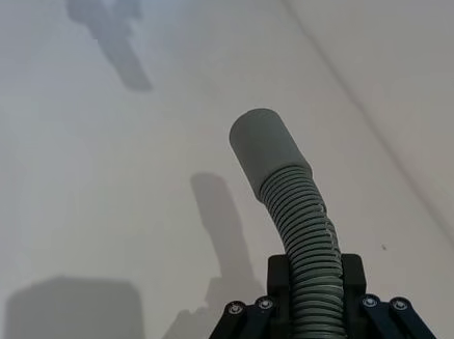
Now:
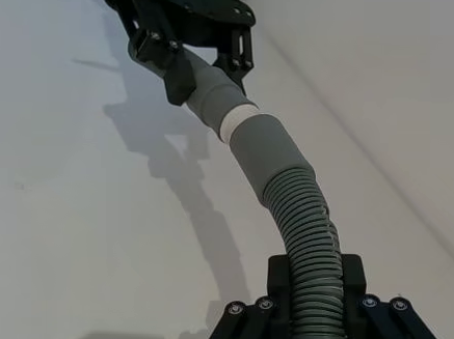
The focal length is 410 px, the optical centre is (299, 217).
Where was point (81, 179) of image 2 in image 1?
[62, 83]
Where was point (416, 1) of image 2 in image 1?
out of view
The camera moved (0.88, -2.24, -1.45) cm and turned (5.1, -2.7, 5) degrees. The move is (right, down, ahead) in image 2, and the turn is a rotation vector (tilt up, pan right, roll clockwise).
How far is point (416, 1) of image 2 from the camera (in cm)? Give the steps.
Match in image 1: out of view, so can't triangulate
Estimated depth ~ 53.5 cm
